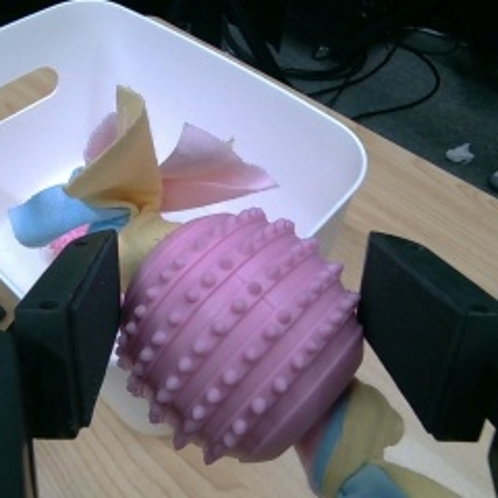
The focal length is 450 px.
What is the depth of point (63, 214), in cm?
10.0
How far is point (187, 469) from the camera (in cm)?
28.1
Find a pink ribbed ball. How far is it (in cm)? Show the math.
Pixel: (239, 339)
Edges: (153, 251), (319, 416)
Apparent size = sqrt((319 - 153)^2 + (416 - 251)^2) = 234 px
True size ≈ 4.4 cm
Depth = focal length * true size / apparent size = 450 * 4.4 / 234 = 8.5 cm
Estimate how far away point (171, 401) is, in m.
0.084
